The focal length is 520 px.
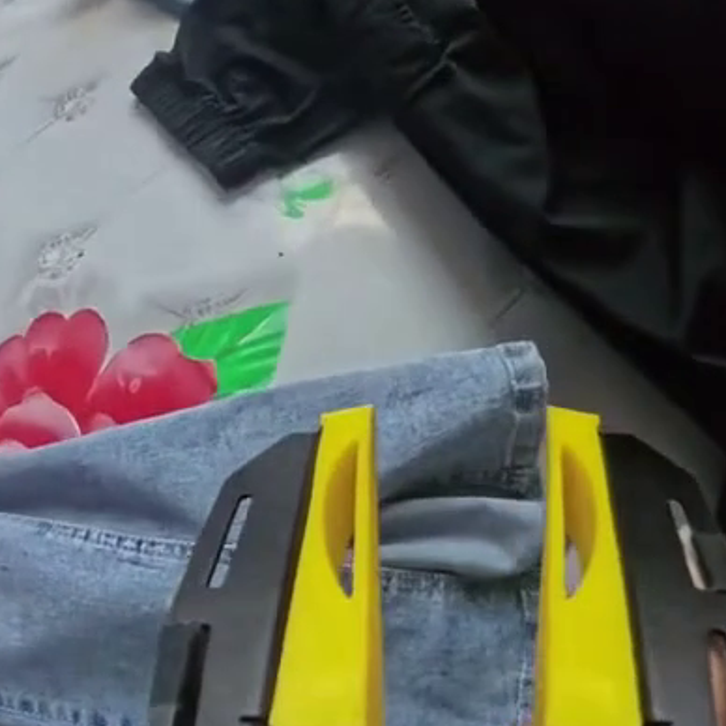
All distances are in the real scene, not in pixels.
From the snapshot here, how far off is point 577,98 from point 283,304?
191mm

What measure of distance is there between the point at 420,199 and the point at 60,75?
302 mm

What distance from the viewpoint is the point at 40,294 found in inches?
11.22

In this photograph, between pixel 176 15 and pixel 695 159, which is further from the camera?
pixel 176 15

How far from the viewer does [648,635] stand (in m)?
0.060

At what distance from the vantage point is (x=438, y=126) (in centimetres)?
27.4

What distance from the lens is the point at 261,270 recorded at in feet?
0.947

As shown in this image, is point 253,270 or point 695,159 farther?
point 253,270

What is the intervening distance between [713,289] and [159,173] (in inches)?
12.45

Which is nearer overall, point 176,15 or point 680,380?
point 680,380

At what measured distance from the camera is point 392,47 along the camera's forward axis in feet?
0.921

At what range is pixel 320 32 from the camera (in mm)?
310

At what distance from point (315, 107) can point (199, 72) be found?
0.085 metres

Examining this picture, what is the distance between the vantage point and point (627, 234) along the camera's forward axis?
0.227m

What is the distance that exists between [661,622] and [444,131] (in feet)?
0.879

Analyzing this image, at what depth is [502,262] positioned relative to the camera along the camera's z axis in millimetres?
293

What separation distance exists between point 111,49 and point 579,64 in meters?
0.340

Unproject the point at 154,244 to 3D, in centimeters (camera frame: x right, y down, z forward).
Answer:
(-12.2, -7.1, 29.5)

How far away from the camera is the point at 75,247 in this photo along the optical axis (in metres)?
0.295

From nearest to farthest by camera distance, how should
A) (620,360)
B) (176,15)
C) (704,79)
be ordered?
(704,79), (620,360), (176,15)

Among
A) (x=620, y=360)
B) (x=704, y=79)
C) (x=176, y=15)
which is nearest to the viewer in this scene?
(x=704, y=79)

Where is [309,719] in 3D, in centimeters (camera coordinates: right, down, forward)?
(-0.8, 4.5, 5.7)

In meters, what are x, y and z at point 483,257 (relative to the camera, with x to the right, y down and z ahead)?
(0.068, -0.062, 0.294)
